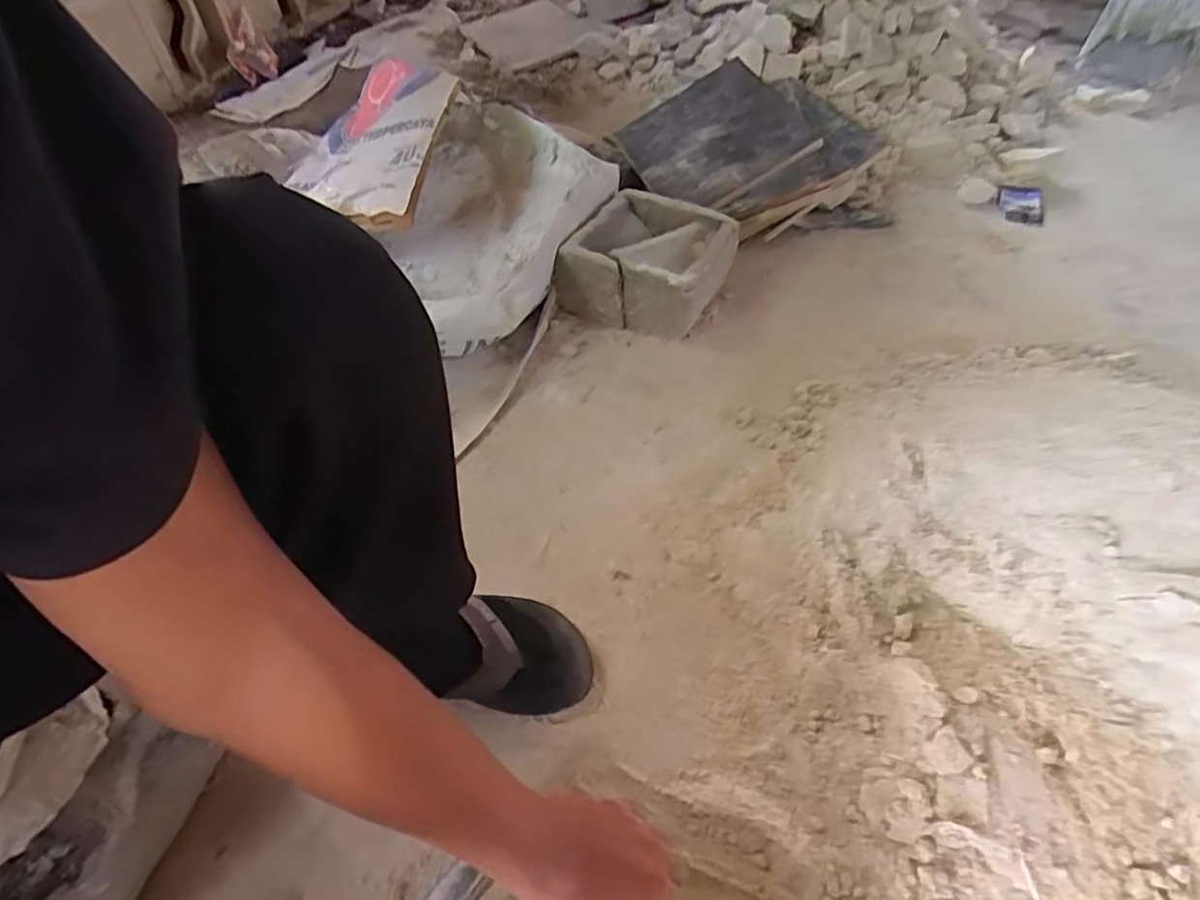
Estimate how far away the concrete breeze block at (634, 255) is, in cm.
92.9
